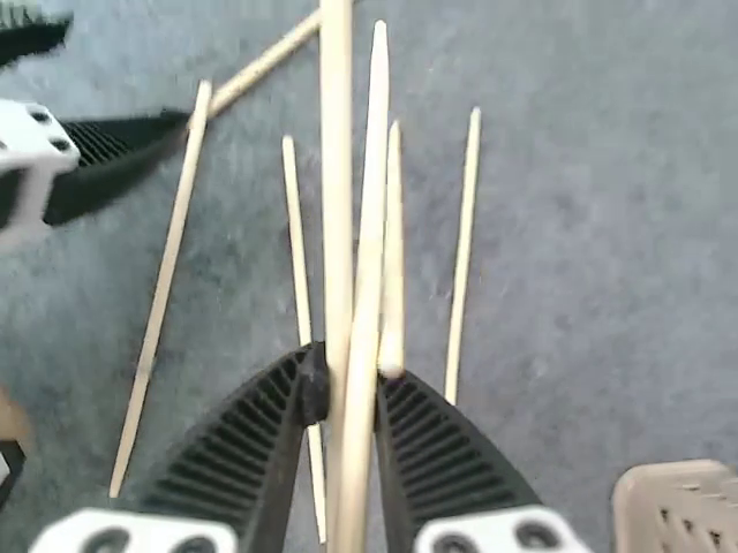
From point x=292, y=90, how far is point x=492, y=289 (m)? ~0.143 meters
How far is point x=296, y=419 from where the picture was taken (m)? ~0.109 meters
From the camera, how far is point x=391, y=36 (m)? ~0.269 meters
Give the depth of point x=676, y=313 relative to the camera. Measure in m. ~0.289 meters
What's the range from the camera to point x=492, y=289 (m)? ~0.271 meters
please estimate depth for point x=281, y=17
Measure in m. ~0.260 meters
